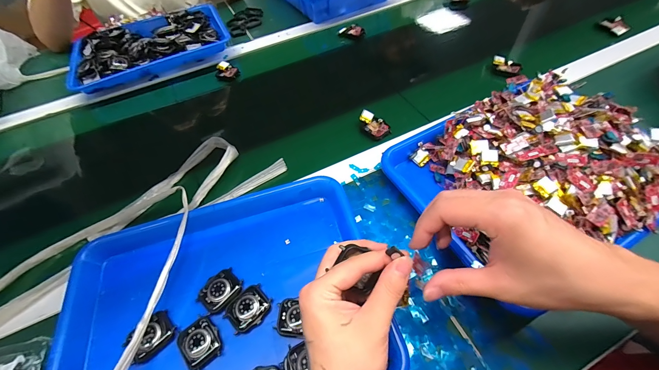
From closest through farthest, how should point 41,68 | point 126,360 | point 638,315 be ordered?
point 638,315
point 126,360
point 41,68

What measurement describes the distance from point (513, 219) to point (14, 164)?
87.5 cm

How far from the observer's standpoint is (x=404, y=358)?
265 millimetres

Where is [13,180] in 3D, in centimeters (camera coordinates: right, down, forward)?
(-71.0, -1.0, 64.3)

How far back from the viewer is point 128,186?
0.787 m

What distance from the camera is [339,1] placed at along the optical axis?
2.225ft

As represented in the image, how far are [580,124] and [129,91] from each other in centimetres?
78.0

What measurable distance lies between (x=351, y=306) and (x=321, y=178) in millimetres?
200

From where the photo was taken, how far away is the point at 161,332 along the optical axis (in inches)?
11.86

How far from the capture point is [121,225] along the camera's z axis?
395 millimetres

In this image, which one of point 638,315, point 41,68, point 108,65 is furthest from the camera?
point 41,68

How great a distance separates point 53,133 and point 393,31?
1.137m

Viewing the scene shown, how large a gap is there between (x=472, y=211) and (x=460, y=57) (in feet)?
4.495

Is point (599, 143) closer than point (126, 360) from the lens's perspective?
No

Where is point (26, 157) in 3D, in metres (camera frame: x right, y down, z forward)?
(-0.641, -0.058, 0.605)

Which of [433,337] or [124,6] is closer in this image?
[433,337]

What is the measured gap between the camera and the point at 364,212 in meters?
0.381

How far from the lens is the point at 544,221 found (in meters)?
0.186

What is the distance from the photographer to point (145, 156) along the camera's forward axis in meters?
0.794

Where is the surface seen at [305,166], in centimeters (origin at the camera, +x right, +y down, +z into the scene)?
(-4.9, -3.6, 56.8)

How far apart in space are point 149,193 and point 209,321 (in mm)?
225

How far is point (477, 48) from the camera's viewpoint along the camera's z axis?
1.242 metres

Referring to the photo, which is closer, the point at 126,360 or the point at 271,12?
the point at 126,360
